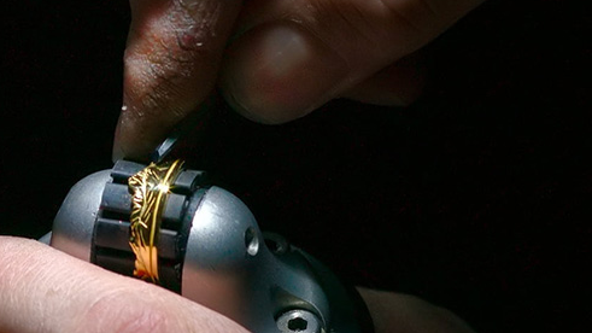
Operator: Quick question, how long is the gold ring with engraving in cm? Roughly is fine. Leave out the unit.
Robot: 2
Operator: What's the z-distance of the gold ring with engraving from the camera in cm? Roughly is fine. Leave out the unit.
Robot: 33
